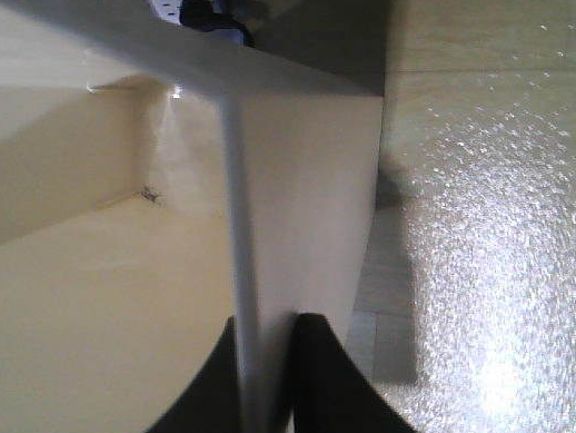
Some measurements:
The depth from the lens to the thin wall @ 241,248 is 3 in.
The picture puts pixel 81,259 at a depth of 17 in.
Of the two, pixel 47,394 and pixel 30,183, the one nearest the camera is pixel 47,394.
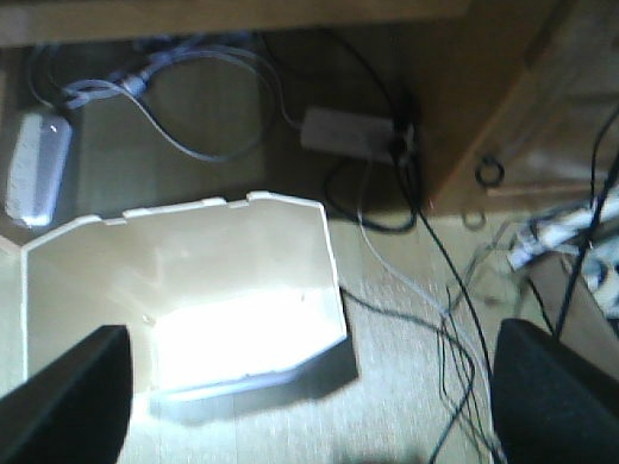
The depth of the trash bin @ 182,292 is 36 in.
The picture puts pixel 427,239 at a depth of 44 in.
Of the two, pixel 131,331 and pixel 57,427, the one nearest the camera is pixel 57,427.
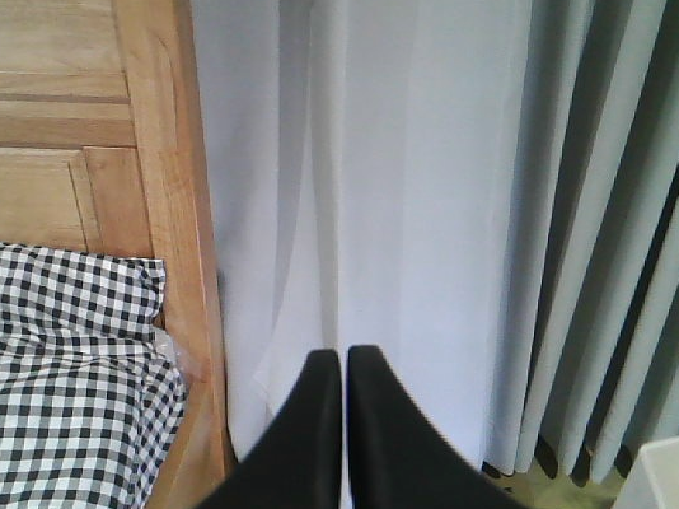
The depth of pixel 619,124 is 34 in.
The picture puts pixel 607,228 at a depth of 40 in.
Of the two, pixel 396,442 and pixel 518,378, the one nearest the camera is pixel 396,442.
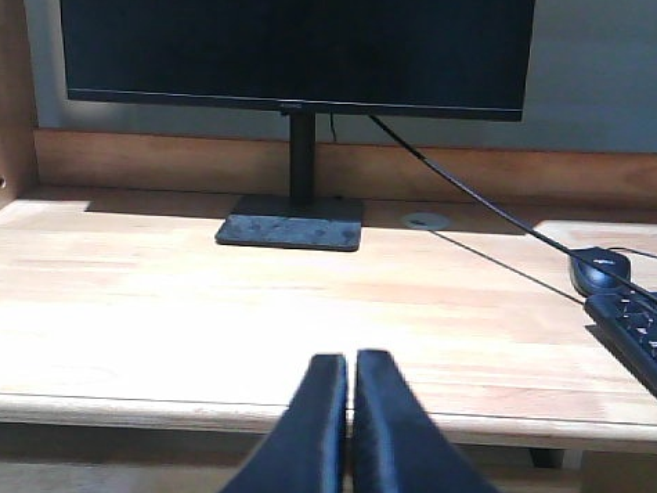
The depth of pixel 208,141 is 39 in.
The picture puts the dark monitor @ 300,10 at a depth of 32 in.
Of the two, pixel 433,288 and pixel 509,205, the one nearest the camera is pixel 433,288.
